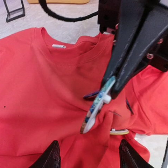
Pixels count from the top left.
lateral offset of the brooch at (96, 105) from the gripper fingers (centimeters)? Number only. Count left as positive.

-0.3

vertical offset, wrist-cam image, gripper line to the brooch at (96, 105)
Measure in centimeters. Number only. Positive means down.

-4.7

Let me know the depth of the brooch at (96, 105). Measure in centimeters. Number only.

6.7

